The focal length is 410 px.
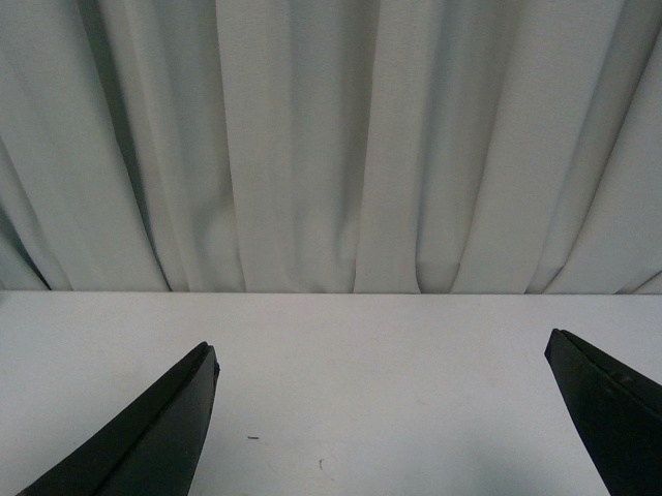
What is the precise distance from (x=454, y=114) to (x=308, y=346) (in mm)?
297

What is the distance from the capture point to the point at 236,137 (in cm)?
41.7

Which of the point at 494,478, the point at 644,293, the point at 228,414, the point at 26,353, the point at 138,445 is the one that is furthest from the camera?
the point at 644,293

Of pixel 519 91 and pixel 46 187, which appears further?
pixel 46 187

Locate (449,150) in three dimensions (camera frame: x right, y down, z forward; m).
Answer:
(0.125, -0.109, 0.437)

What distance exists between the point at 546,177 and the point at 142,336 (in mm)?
487

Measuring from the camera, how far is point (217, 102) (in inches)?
16.31

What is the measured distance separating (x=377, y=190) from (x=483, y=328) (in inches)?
8.46

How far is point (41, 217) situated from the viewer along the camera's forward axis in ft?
1.593

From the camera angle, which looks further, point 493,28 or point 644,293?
point 644,293

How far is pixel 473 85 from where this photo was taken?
403mm

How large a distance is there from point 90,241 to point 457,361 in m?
0.462

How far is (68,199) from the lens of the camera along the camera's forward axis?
0.469 meters

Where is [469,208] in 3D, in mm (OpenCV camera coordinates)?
(160, -52, 477)

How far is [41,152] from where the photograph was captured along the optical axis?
0.432 metres

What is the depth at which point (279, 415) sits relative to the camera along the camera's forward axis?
395 millimetres

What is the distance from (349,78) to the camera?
15.63 inches

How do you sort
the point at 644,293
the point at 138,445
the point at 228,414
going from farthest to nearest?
the point at 644,293, the point at 228,414, the point at 138,445

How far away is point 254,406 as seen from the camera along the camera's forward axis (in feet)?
1.327

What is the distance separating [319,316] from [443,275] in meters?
0.170

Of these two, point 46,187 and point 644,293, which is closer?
point 46,187

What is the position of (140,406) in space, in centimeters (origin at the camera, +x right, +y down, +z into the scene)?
(-3.6, 2.9, 7.6)

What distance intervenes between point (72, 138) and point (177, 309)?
0.231m
